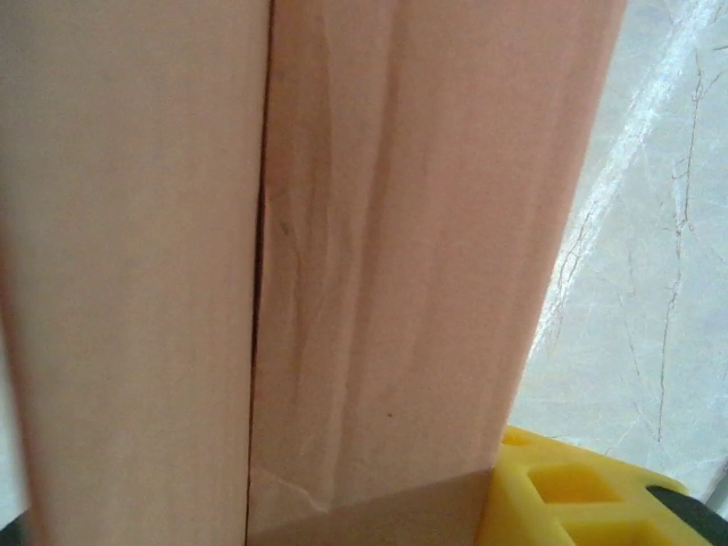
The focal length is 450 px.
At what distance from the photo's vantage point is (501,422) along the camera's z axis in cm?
6.4

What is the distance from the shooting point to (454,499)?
0.068 meters

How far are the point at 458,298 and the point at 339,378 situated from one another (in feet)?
0.064

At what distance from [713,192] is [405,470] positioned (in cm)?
15.3

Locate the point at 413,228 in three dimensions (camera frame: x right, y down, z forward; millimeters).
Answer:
(7, -6, 56)

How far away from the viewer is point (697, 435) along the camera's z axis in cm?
17.1

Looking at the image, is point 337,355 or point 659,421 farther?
point 659,421

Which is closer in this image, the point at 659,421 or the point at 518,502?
the point at 518,502

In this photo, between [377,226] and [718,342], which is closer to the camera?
[377,226]

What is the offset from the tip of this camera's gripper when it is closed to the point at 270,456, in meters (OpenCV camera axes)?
(-0.014, -0.008, -0.027)

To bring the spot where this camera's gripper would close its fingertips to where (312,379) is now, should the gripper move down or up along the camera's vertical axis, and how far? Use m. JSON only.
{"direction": "up", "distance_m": 0.021}

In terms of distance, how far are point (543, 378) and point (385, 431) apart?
12.8 centimetres

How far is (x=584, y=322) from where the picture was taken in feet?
0.540

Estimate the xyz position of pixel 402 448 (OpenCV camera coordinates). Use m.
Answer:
(0.007, 0.025, 0.065)

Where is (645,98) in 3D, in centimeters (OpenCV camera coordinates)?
(9.5, -5.8, 14.5)

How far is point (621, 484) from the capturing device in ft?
0.209

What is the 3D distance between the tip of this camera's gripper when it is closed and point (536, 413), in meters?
0.109

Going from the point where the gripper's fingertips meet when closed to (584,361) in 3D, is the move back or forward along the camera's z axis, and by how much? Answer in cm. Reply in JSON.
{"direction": "forward", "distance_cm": 7.5}

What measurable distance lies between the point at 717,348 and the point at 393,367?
16.3 centimetres

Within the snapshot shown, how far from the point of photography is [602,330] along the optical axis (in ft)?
0.540

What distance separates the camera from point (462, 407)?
63 millimetres

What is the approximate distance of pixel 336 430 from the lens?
0.211 ft

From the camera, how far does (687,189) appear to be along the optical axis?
151mm

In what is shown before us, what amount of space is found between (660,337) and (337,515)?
14.9 cm
